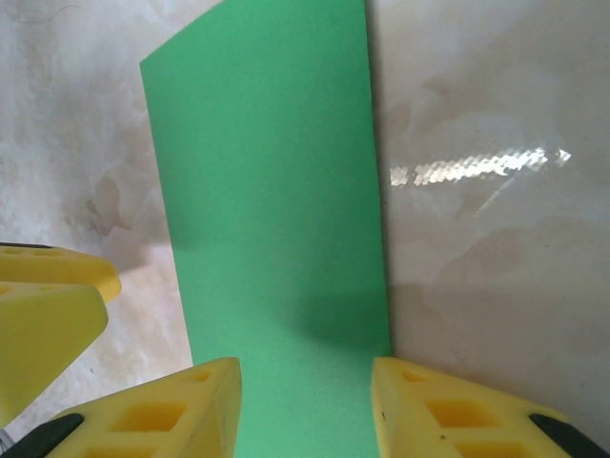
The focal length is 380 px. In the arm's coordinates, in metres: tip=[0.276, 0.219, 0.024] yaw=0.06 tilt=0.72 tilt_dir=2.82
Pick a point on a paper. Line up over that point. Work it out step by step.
Paper: pixel (272, 191)
Spot straight below the gripper: (340, 351)
Error right in the picture ≈ -0.023 m
Error up in the picture ≈ 0.043 m
Picture right, in the arm's axes = (cos(yaw), sin(yaw)) = (cos(0.06), sin(0.06)) = (0.998, 0.060)
Picture up, in the arm's axes = (-sin(yaw), cos(yaw)) = (-0.060, 0.998)
Move = error right × picture right + error up × picture up = -0.023 × (0.998, 0.060) + 0.043 × (-0.060, 0.998) = (-0.026, 0.042) m
New position = tip + move = (0.276, 0.219) + (-0.026, 0.042) = (0.250, 0.261) m
Distance to move = √((-0.026)² + 0.042²) = 0.049 m
Already lined up (within 0.02 m)? 0.049 ≥ 0.02, so no
